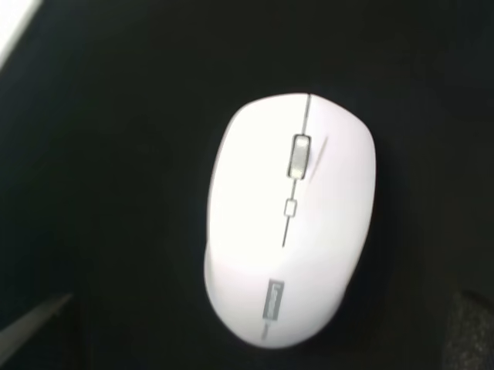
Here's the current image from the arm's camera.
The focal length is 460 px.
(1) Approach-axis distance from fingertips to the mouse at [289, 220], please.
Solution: Roughly 1.6 inches.
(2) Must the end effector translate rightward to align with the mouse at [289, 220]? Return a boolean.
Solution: true
